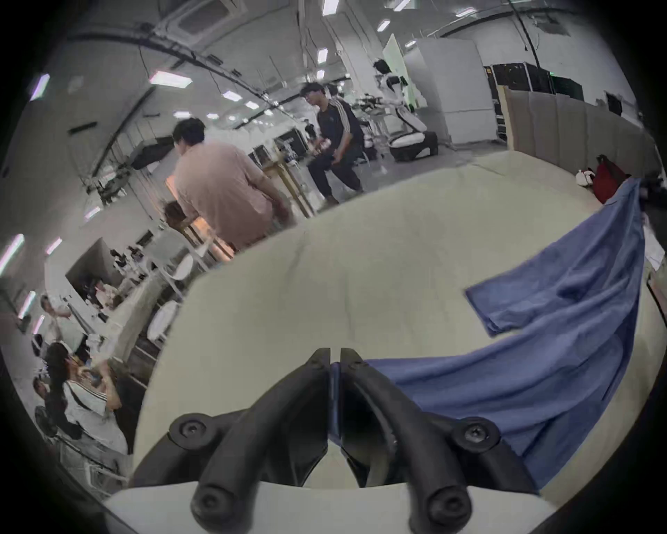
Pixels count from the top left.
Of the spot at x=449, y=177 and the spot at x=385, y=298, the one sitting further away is the spot at x=449, y=177.
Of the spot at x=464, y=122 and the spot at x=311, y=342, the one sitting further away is the spot at x=464, y=122.
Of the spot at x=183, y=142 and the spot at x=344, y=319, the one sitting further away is the spot at x=183, y=142.
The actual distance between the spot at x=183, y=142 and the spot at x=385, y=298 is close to 57.8 inches.
